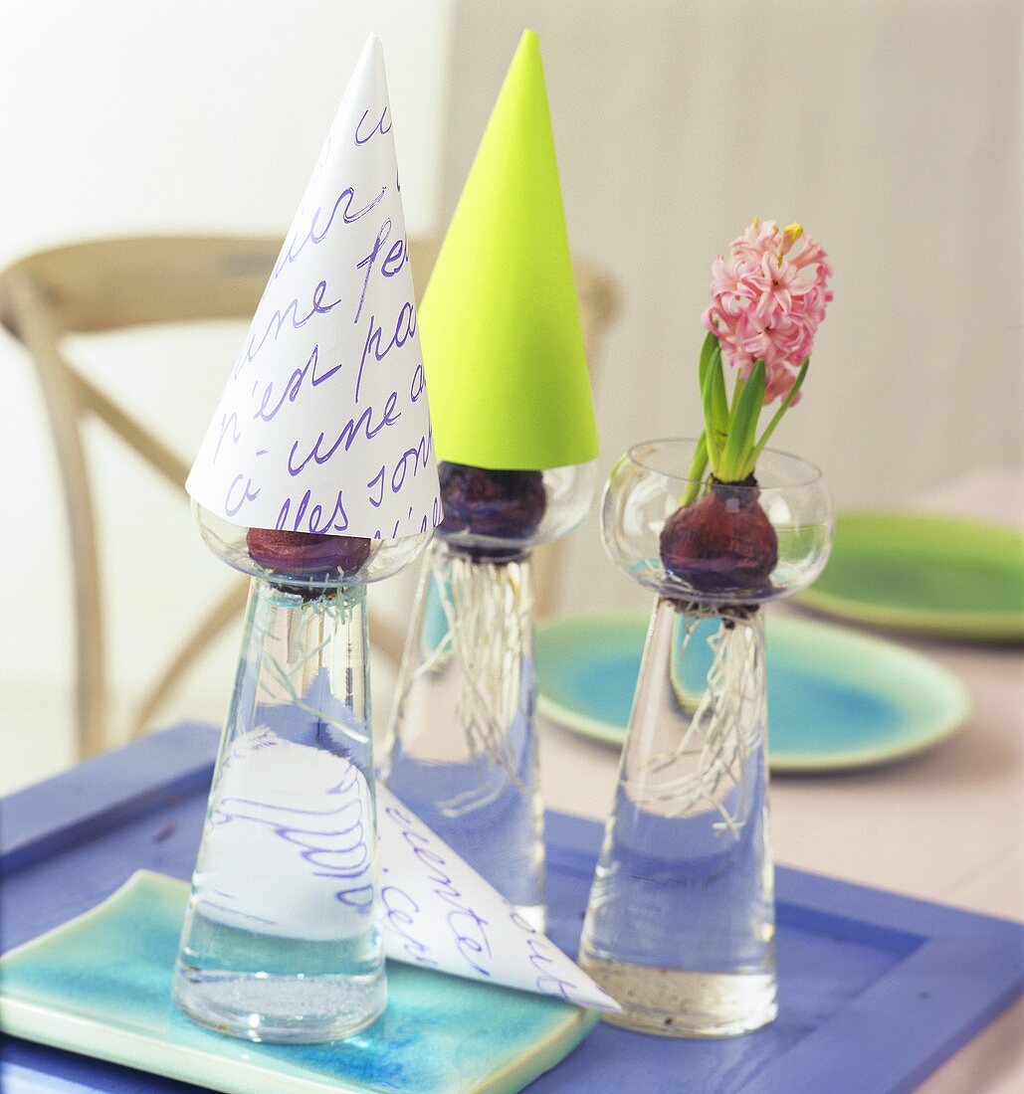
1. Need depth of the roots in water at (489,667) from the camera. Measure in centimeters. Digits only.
98.0
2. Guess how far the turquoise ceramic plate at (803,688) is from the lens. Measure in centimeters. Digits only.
134.3
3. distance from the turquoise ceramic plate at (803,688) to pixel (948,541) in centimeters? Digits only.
39.1
